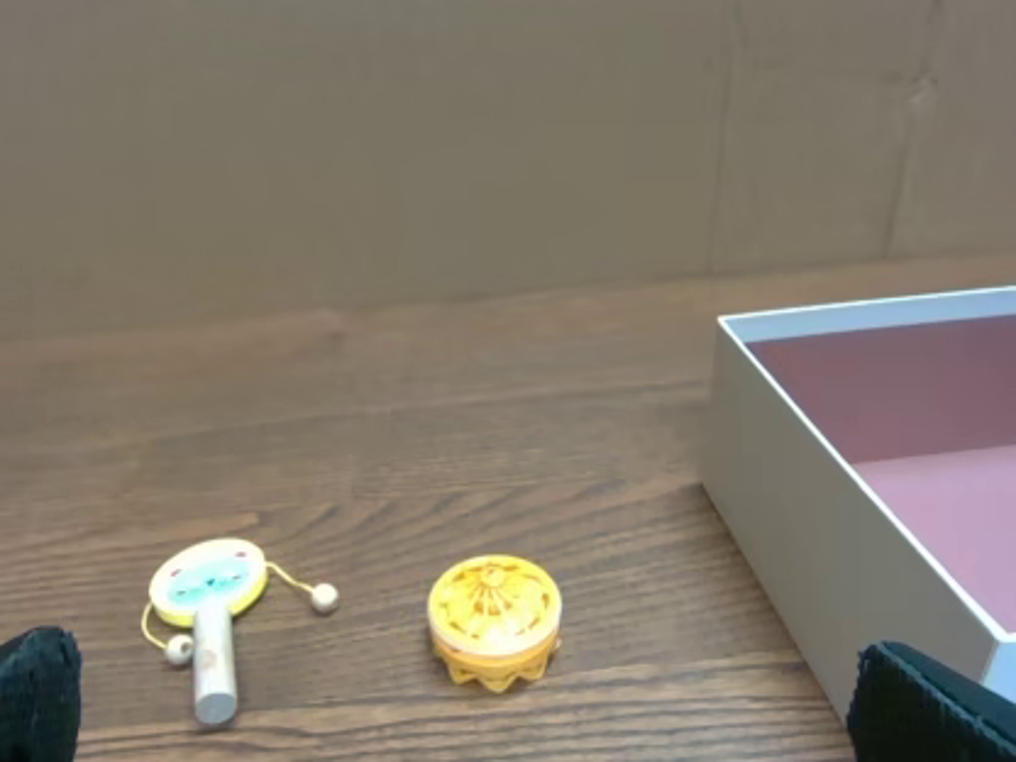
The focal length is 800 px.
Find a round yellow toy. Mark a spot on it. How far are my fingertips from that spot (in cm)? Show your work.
Where the fingertips would meet: at (462, 669), depth ≈ 9.5 cm
Round yellow toy: at (494, 606), depth ≈ 30.5 cm
Forward = object depth - fingertip depth = 30.5 - 9.5 = 21.0 cm
Right of the fingertips ≈ 1.0 cm
Down from the fingertips ≈ 5.0 cm
Straight-line distance = √(forward² + right² + down²) = √(21.0² + 1.0² + 5.0²) = 21.6 cm
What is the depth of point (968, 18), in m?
0.549
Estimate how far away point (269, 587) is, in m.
0.353
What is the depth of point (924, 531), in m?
0.356
